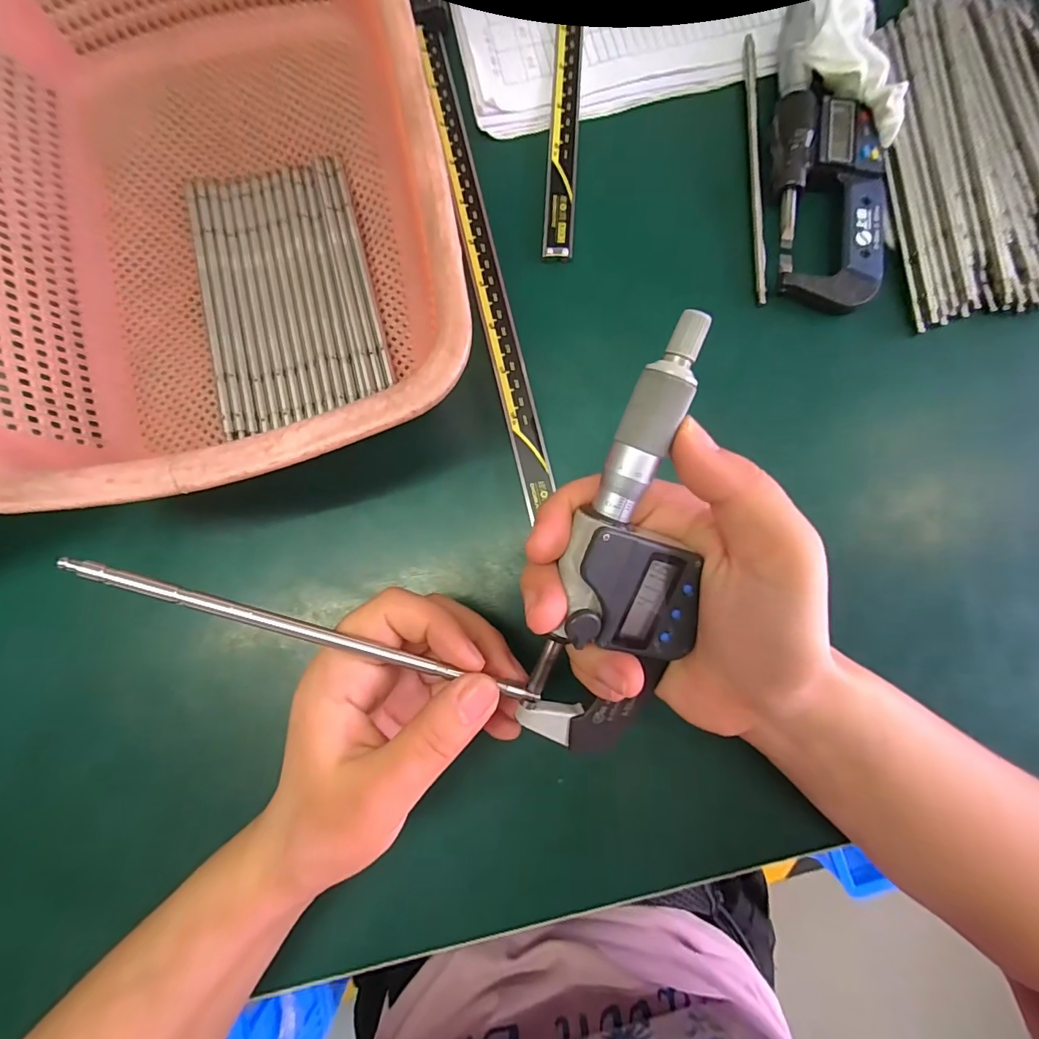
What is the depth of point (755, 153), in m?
0.261
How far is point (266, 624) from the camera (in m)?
0.166
